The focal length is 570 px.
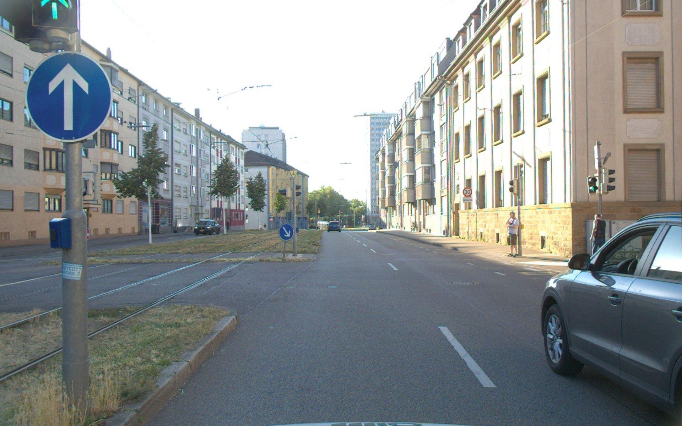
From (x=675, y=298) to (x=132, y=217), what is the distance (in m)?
60.0

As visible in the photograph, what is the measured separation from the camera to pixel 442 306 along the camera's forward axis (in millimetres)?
9918

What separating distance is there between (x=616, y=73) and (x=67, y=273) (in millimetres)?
20253

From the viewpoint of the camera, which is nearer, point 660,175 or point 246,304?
point 246,304

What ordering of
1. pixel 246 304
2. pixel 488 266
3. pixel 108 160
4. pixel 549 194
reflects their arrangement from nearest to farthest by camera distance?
pixel 246 304, pixel 488 266, pixel 549 194, pixel 108 160

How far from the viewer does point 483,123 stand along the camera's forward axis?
33723 millimetres

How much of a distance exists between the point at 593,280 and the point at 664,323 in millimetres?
1190

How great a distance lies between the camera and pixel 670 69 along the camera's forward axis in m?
22.1

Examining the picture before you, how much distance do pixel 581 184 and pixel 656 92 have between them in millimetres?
4570

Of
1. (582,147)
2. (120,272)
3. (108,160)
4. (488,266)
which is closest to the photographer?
(120,272)

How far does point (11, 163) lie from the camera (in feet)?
123

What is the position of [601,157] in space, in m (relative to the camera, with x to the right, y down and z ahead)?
(8.92, -1.76, 20.11)

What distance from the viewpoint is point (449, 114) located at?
140 feet

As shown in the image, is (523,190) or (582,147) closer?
(582,147)

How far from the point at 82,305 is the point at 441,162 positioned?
3889 cm

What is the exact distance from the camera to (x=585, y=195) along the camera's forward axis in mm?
21941

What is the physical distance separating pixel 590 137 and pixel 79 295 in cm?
1856

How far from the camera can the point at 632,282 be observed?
445 centimetres

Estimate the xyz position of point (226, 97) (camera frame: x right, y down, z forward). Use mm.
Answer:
(-4201, -3739, 20004)

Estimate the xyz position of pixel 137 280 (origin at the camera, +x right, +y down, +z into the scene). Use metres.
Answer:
(-5.07, 1.64, 13.93)

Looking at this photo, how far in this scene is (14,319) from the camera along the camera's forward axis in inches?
335

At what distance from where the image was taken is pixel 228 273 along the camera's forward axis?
611 inches

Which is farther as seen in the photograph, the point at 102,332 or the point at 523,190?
the point at 523,190
